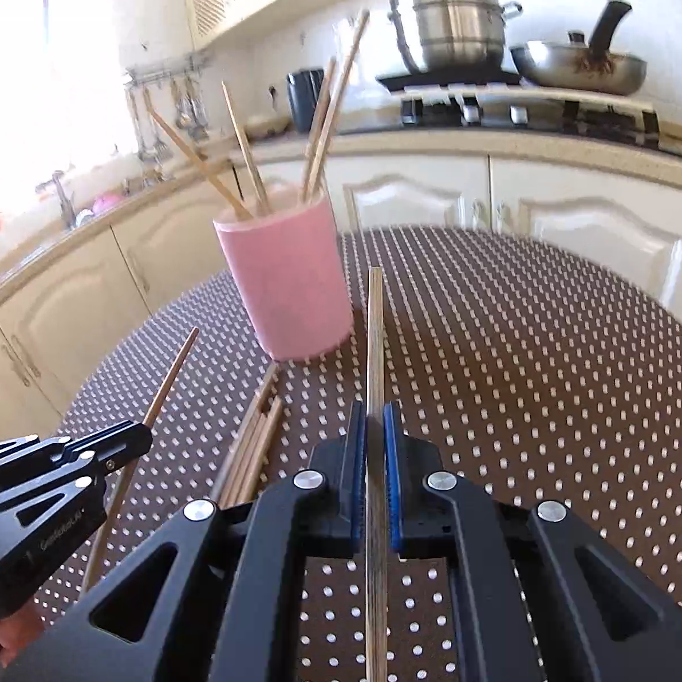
Pretend the robot grabs the brown dotted cloth located at (549, 380) and brings it to the pink cup. Does the gripper carry it left or right in the frame? -> Left.
With the gripper camera view in mind, would the pink cup be narrower than 5 centimeters? -> Nope.
Where is the brown dotted cloth located at (549, 380) vertically in the frame compared to the pink cup, up or down? -> Down.
